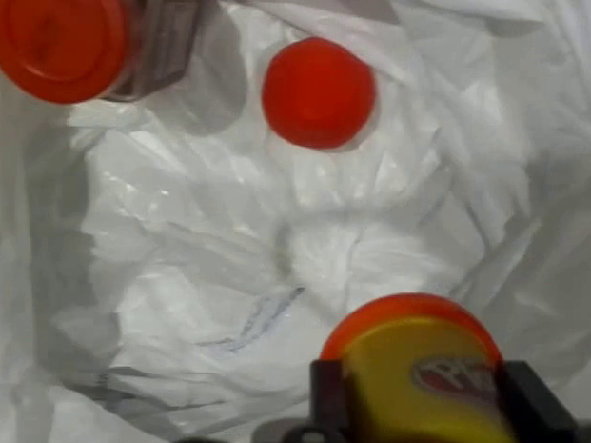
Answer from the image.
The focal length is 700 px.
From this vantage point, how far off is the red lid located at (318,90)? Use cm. 26.3 centimeters.
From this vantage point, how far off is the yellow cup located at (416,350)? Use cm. 16.1 centimeters.
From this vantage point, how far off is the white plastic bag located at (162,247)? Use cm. 33.5 centimeters.
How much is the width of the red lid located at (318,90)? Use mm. 43 millimeters.
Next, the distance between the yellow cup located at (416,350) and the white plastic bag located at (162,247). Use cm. 20.1 centimeters.
